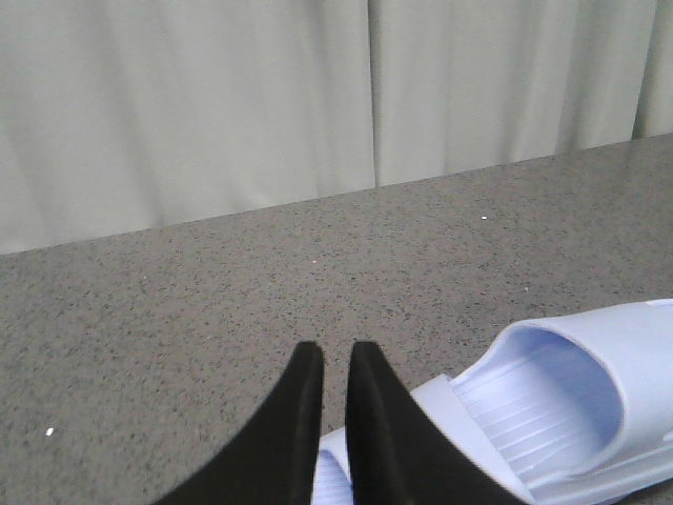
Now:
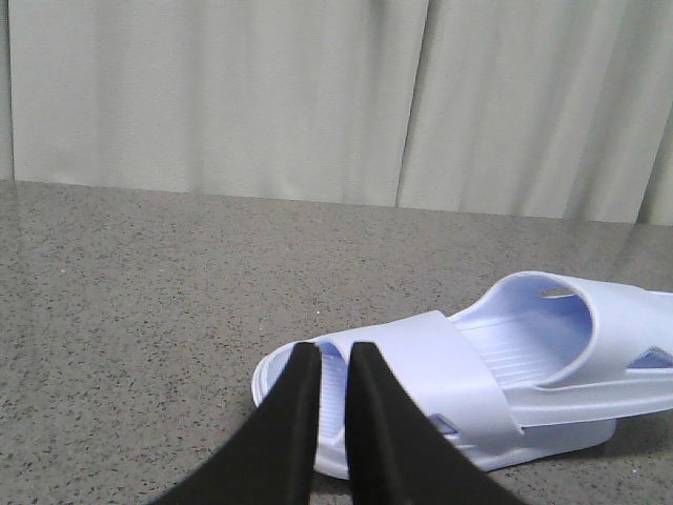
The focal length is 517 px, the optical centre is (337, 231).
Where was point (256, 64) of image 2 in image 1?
[188, 76]
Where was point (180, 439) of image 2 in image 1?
out of view
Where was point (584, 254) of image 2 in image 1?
[584, 201]
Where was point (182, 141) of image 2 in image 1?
[128, 178]
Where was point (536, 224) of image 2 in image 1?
[529, 171]
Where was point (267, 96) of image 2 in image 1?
[210, 107]
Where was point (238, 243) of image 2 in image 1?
[215, 290]
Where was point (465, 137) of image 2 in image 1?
[438, 98]
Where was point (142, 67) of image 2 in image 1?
[59, 111]
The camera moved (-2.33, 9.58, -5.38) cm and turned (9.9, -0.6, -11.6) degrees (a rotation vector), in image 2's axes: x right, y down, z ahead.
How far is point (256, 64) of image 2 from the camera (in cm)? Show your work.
Same point in image 1: (188, 76)
Lens distortion: small
Without the rotation = (188, 76) rotated by (-9.9, 0.6, 11.6) degrees = (224, 144)
Shift in y = 144 - 64 = 80 px
Pixels from centre = 144 - 231 = -87 px
Depth = (focal length * move down - pixels from centre * move ahead) / shift = (517 * 9.58 - (-87) * (-5.38)) / 80 = (4952.86 - 468.06) / 80 = 4484.8 / 80 = 56.1 cm
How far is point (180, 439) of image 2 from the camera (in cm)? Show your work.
Same point in image 1: out of view, so can't triangulate
Depth by eye ≈ 27.9 cm
